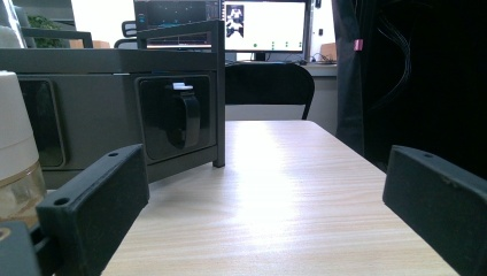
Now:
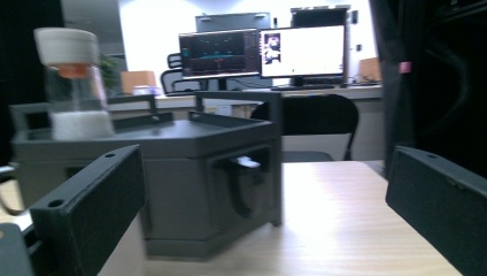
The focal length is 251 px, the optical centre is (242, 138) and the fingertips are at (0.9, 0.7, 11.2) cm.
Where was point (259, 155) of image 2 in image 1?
[196, 85]
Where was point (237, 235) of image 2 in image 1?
[173, 171]
